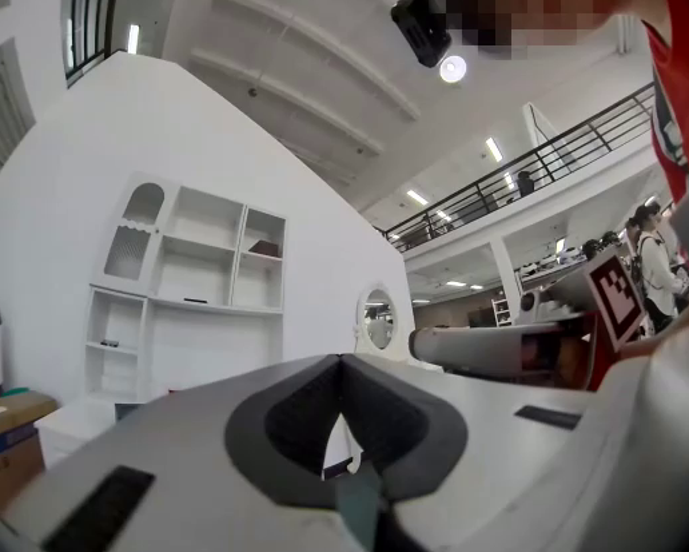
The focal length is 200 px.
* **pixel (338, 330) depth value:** 162 centimeters
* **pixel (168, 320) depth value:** 86 centimeters
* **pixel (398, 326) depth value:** 220 centimeters
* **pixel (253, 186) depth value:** 151 centimeters
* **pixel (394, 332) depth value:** 211 centimeters
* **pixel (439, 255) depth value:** 371 centimeters
